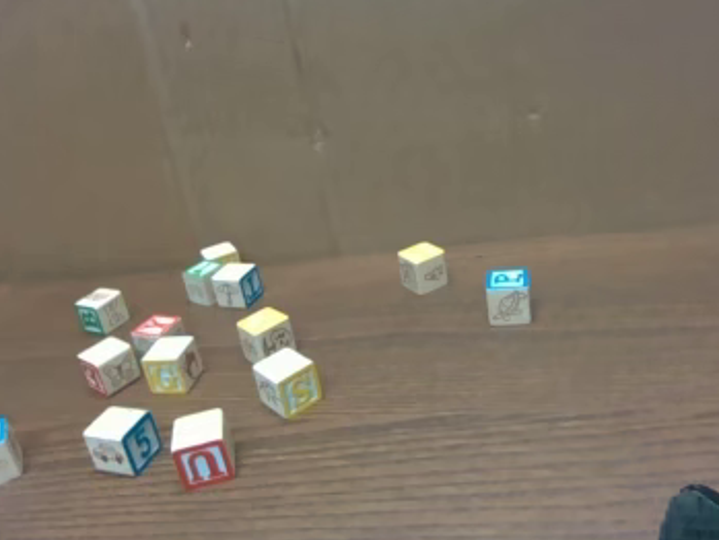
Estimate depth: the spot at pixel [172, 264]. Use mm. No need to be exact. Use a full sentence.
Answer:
The range from the camera to the spot at pixel [172, 264] is 711 mm.
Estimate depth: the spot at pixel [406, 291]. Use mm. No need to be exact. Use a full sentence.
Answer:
The range from the camera to the spot at pixel [406, 291] is 563 mm.
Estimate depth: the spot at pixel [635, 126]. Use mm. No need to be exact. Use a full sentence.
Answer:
The range from the camera to the spot at pixel [635, 126] is 561 mm.
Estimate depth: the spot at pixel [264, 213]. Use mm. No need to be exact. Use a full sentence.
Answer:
The range from the camera to the spot at pixel [264, 213] is 660 mm.
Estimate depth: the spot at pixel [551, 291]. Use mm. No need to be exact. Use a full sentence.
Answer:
The range from the camera to the spot at pixel [551, 291] is 522 mm.
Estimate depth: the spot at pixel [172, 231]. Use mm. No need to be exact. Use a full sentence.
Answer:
The range from the camera to the spot at pixel [172, 231] is 691 mm.
